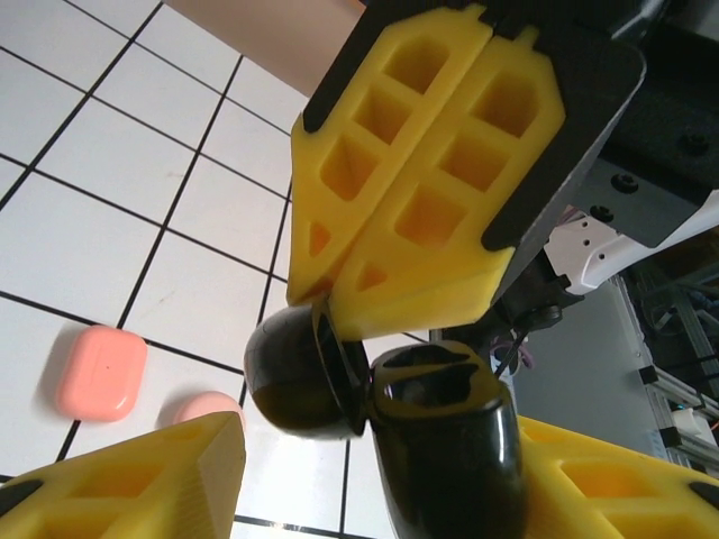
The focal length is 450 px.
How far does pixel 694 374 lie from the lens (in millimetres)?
2931

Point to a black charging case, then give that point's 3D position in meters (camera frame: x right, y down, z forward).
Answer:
(449, 449), at (0.012, 0.023, 0.056)

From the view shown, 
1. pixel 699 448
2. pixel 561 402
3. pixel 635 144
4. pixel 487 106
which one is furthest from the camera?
pixel 699 448

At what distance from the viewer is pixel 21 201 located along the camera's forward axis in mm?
312

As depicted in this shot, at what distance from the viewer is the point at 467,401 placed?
60 mm

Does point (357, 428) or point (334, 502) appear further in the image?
point (334, 502)

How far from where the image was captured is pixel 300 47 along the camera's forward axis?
0.607 meters

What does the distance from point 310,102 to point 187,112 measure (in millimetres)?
409

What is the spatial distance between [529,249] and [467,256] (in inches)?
0.62

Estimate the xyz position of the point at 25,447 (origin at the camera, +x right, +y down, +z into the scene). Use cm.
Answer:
(-18.9, 10.0, 25.1)

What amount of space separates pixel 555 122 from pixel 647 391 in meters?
0.898

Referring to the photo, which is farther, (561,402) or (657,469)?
(561,402)

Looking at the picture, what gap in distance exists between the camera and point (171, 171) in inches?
15.76

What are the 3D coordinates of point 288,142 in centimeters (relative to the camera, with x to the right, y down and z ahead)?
(-8.1, -15.1, 51.7)

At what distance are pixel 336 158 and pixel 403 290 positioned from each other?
0.100 feet

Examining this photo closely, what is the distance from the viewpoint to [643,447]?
0.690 meters

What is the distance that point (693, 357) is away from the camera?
2.974m

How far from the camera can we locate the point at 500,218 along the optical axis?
0.246 feet
